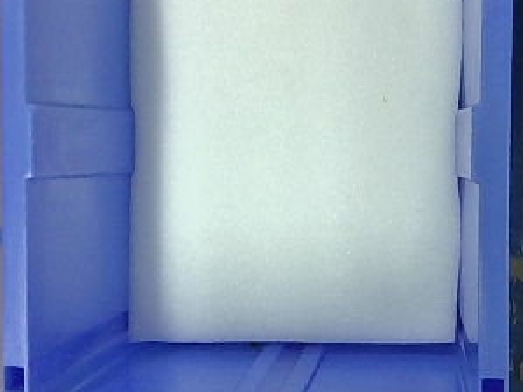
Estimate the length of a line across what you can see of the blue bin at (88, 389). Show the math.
Physical span ~ 19.8 cm
Edge pixels: (2, 108), (509, 108)
Apparent span = 509 - 2 = 507 px
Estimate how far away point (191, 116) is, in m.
0.417
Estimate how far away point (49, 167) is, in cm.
33.5
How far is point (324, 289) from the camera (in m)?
0.414
